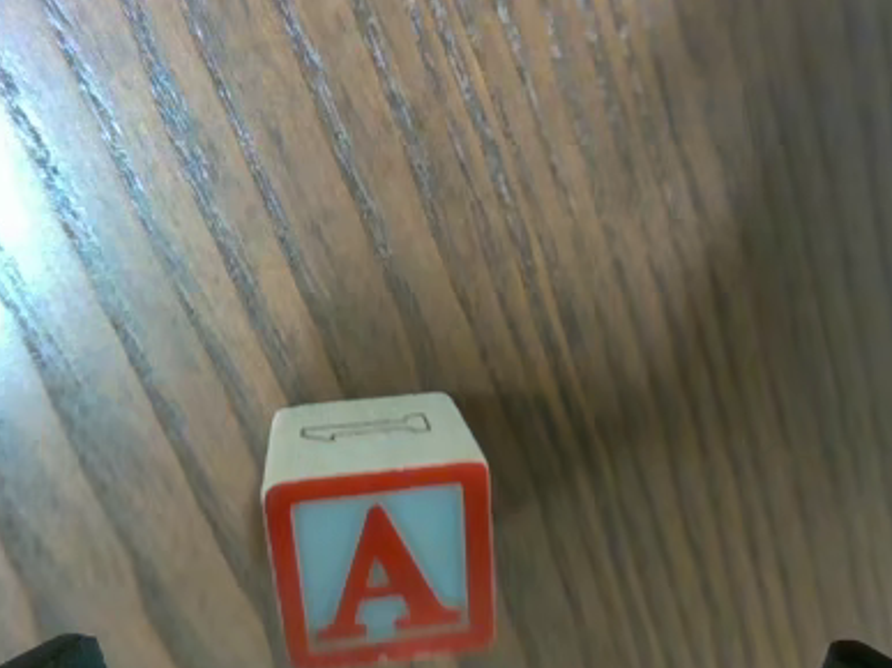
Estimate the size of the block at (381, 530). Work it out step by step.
Real size ≈ 4.0 cm
Opposite edges: (365, 400), (397, 658)
Size in the image = √((397 - 365)² + (658 - 400)²) = 260 px
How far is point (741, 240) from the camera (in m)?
0.129
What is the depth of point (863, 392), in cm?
14.3
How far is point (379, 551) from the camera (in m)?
0.100
